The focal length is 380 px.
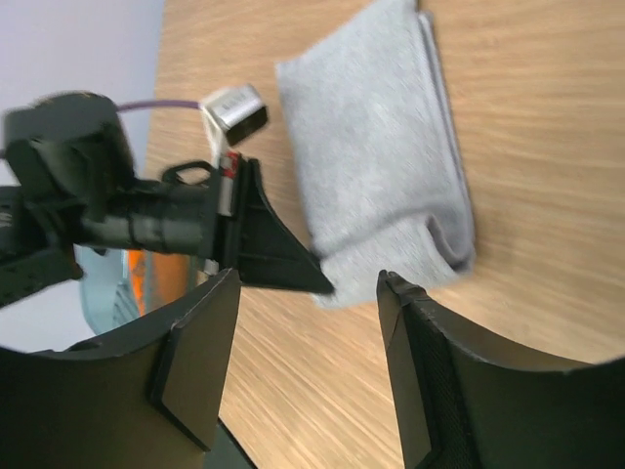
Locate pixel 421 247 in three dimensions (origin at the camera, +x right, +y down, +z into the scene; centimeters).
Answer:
(6.1, 0.8, 21.8)

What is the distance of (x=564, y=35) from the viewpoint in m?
0.200

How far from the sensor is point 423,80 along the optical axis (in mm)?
253

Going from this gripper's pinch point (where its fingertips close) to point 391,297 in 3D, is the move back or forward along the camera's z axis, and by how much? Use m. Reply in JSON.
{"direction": "back", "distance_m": 0.021}

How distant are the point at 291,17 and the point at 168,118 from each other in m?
0.328

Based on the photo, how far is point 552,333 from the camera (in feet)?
0.656

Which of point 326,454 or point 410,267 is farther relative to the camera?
point 326,454

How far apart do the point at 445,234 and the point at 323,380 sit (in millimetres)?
176

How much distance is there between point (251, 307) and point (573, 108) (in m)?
0.333

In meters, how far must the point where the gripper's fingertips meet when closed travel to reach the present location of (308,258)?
0.148

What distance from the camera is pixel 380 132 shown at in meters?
0.274

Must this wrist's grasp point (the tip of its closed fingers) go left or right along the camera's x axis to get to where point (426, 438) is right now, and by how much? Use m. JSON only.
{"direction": "right", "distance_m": 0.029}

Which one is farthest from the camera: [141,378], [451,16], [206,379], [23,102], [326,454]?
[23,102]

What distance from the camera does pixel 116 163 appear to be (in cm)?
25.4

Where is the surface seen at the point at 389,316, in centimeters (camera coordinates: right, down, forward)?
(2.6, 2.8, 13.3)

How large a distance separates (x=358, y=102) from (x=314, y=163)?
5.9 centimetres

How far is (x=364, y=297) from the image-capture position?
0.929ft

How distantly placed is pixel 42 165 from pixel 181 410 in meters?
0.218

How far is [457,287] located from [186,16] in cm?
58.5

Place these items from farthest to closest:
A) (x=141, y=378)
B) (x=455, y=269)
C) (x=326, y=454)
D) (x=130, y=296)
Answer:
(x=130, y=296)
(x=326, y=454)
(x=455, y=269)
(x=141, y=378)

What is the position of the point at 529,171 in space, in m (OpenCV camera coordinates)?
(0.120, -0.035, 0.211)

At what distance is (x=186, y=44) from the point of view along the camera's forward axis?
580mm

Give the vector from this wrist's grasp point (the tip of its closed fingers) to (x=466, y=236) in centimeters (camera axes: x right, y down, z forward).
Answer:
(9.3, -1.6, 7.7)

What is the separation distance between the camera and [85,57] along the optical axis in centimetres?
64.1

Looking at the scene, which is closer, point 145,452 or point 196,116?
point 145,452

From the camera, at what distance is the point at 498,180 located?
22.4cm

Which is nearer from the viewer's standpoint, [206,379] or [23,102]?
[206,379]
